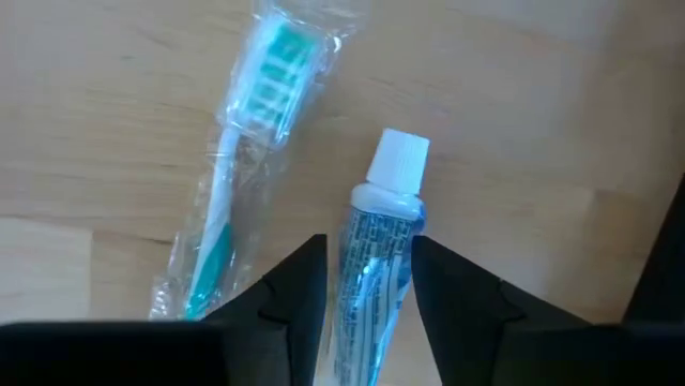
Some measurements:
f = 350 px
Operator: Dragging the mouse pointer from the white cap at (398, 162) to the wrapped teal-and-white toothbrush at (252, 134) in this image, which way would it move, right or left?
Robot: left
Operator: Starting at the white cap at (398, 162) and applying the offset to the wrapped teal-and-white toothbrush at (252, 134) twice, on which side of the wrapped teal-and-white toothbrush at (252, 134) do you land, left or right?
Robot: left
